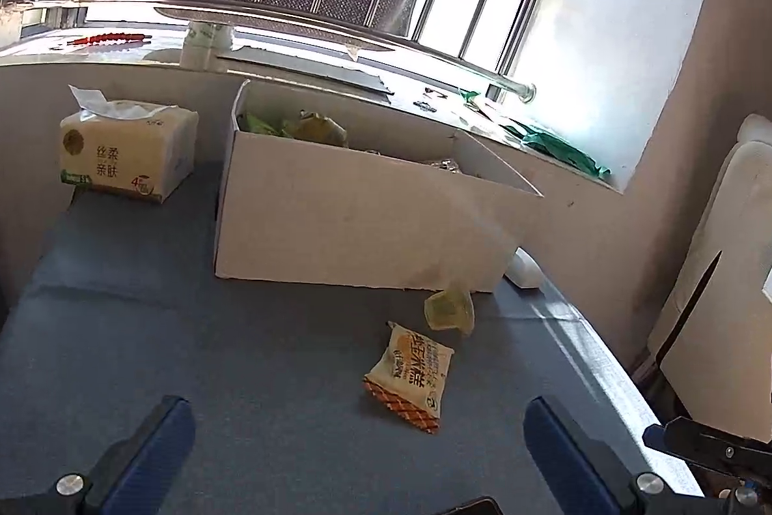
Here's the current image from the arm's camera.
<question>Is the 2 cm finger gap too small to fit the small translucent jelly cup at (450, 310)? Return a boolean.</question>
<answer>True</answer>
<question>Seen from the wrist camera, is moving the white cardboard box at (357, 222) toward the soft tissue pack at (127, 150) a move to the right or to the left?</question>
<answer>Left</answer>
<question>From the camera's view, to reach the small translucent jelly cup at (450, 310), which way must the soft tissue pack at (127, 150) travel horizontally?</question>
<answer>Right</answer>
